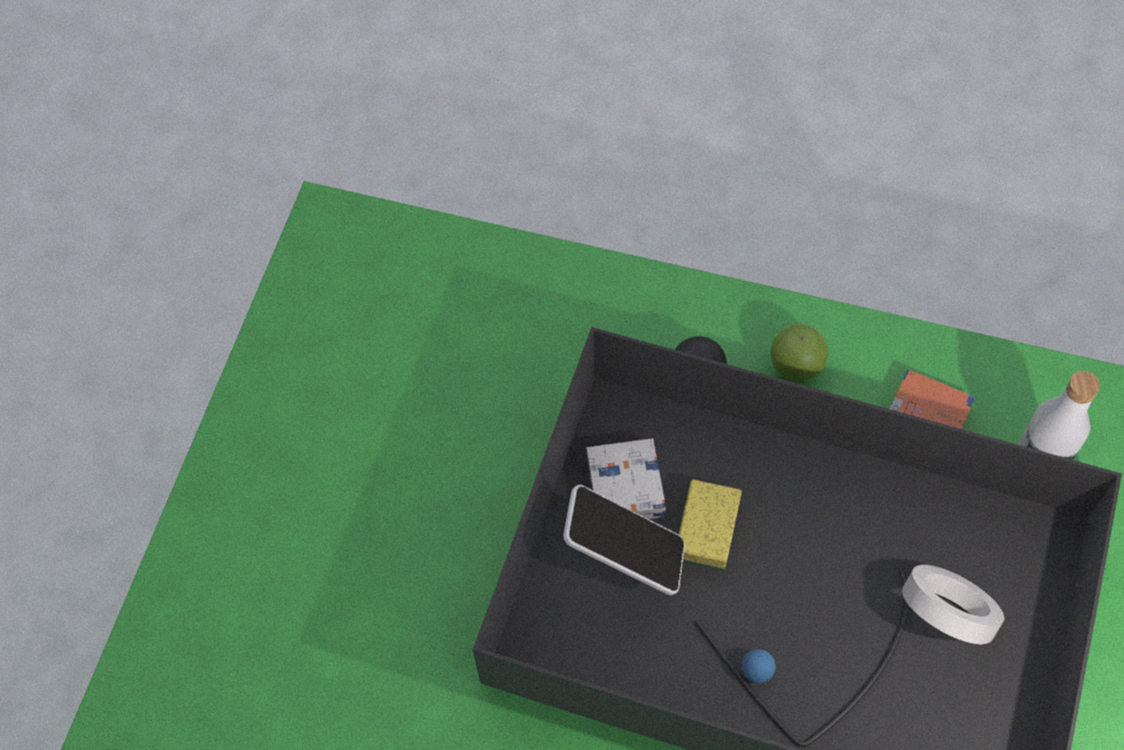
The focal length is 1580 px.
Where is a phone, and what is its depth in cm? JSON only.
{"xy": [624, 539], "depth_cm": 171.5}
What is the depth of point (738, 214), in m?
2.73
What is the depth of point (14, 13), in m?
2.98
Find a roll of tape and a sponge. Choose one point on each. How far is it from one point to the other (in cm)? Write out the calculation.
Roll of tape: at (959, 594), depth ≈ 174.7 cm
Sponge: at (709, 523), depth ≈ 178.1 cm
Offset across the image ≈ 28.3 cm
Depth offset = 178.1 - 174.7 = 3.4 cm
Total distance = √(offset across the image² + depth offset²) = √(28.3² + 3.4²) = 28.5 cm
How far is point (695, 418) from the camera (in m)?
1.88
